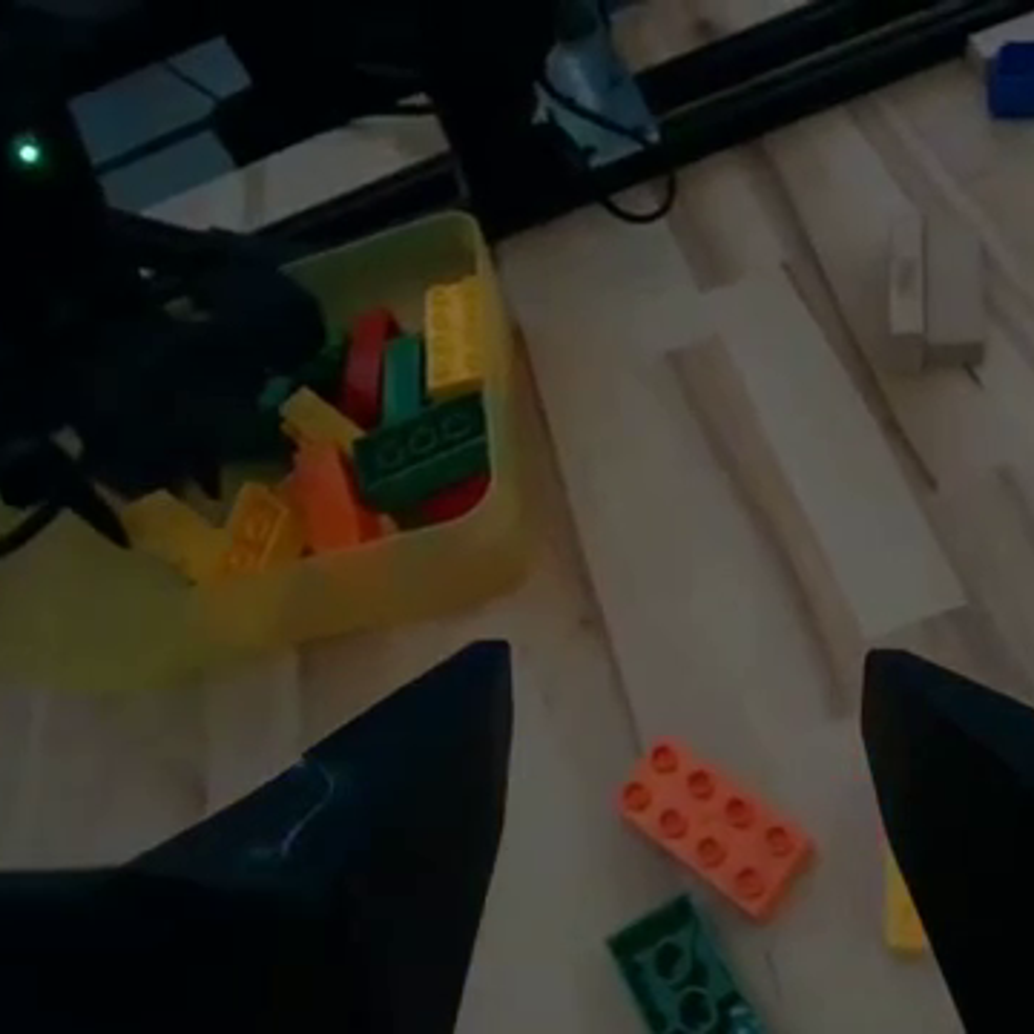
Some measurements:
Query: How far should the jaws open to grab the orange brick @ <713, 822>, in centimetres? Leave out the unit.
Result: 3.1
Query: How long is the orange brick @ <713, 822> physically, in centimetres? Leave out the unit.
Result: 6.3
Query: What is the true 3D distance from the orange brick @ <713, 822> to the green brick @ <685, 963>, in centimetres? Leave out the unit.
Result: 4.4
